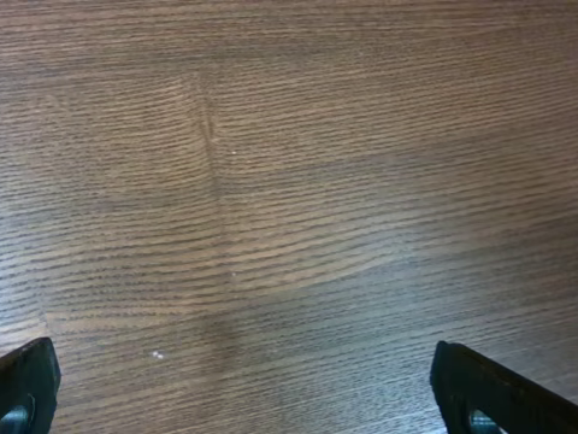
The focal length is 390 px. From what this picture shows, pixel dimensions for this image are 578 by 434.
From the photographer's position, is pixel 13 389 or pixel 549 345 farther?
pixel 549 345

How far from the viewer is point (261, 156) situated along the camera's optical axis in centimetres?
17.5

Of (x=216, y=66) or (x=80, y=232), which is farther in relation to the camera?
(x=216, y=66)

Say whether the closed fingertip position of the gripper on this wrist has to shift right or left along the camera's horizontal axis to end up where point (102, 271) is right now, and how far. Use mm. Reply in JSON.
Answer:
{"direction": "left", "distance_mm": 67}

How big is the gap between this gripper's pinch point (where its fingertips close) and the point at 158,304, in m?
0.08

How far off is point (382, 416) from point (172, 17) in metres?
0.20

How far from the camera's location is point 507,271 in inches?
7.85

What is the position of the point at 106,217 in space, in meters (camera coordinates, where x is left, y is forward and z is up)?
(0.076, 0.156, 0.000)

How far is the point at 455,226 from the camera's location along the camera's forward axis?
0.20 meters

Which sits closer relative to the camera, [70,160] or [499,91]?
[70,160]

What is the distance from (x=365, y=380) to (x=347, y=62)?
0.484 ft

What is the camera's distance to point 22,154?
0.15 m

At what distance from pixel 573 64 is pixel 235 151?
192 mm

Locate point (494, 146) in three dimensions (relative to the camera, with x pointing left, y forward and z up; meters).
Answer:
(-0.103, 0.205, 0.036)

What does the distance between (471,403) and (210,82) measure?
151 mm

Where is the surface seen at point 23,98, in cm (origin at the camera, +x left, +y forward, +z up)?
(11.0, 15.2, 4.9)

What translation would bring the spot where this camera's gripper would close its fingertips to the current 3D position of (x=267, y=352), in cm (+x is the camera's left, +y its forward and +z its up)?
(0.1, 7.2, -2.3)

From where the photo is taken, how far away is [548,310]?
7.97 inches

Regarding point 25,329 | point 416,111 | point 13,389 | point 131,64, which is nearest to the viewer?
point 13,389

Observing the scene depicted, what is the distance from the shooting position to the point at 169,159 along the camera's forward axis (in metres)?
0.16

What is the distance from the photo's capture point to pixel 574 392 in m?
0.20

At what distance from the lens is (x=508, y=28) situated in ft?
0.71

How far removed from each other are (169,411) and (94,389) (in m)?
0.03

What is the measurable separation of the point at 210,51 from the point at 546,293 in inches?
7.87

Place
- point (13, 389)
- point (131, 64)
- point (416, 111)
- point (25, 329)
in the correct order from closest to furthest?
point (13, 389), point (25, 329), point (131, 64), point (416, 111)

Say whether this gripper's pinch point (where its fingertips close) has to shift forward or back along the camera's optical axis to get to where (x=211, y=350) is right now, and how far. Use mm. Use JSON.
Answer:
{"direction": "forward", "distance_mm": 66}

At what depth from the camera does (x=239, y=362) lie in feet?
0.54
